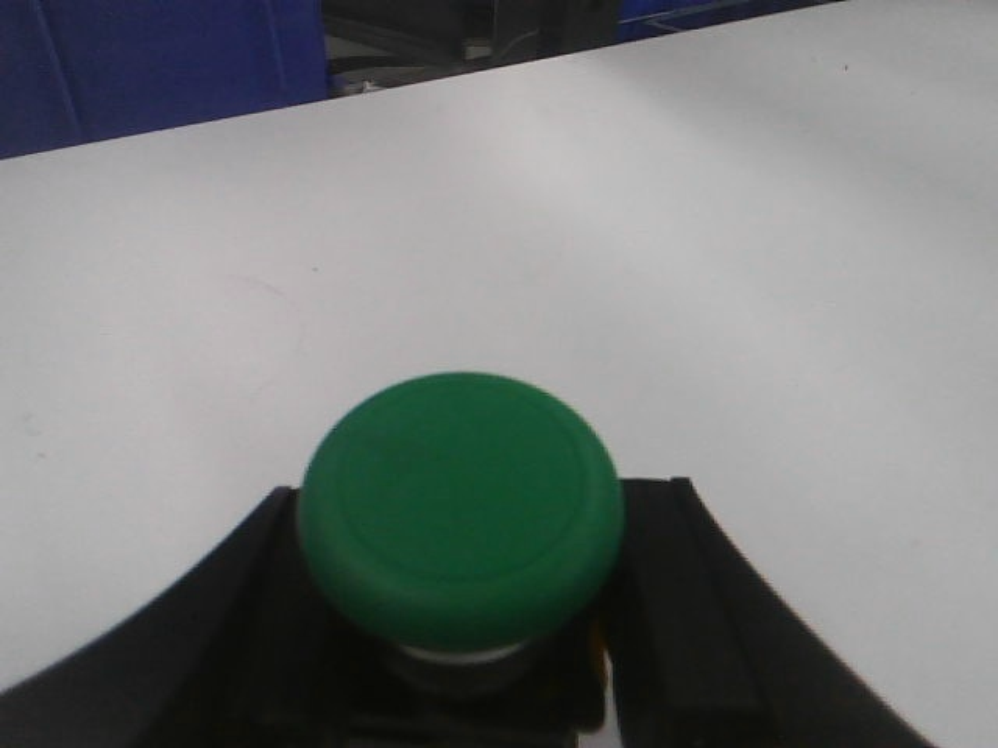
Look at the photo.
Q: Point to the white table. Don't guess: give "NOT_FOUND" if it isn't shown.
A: (515, 234)
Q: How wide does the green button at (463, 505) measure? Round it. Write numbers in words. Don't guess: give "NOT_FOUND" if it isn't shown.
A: Four centimetres
